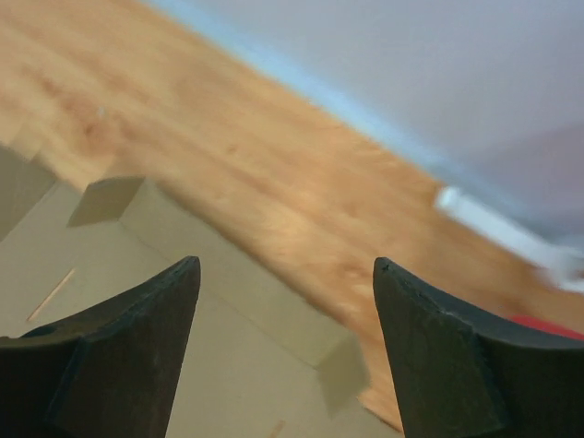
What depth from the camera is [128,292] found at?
0.103m

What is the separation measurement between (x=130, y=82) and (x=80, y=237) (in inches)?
6.53

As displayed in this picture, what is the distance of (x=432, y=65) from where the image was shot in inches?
12.21

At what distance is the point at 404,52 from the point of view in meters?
0.311

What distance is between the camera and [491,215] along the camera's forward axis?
0.414 m

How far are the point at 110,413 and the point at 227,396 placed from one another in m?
0.311

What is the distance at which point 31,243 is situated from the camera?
33.4 centimetres

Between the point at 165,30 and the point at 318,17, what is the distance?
6.81 inches

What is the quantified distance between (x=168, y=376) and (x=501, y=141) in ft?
1.210

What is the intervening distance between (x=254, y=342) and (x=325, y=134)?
0.238 metres

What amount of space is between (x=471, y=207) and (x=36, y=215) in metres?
0.455

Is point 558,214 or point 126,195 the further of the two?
point 558,214

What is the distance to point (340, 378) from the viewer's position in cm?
35.2

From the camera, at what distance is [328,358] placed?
380 mm

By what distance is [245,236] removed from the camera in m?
0.376

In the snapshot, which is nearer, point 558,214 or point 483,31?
point 483,31

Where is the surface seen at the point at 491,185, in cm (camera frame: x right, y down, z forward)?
(23.7, -4.0, 42.6)

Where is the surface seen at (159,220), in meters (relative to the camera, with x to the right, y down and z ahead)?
(-0.134, 0.002, 0.359)

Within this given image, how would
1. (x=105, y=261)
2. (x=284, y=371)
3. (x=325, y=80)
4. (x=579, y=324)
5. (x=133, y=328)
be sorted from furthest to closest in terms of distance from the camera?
1. (x=579, y=324)
2. (x=325, y=80)
3. (x=284, y=371)
4. (x=105, y=261)
5. (x=133, y=328)

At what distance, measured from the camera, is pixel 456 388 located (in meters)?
0.077

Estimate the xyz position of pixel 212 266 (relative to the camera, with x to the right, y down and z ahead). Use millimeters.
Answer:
(-81, 49, 366)

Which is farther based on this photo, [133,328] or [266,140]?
[266,140]

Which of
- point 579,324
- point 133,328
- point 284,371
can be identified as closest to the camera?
point 133,328
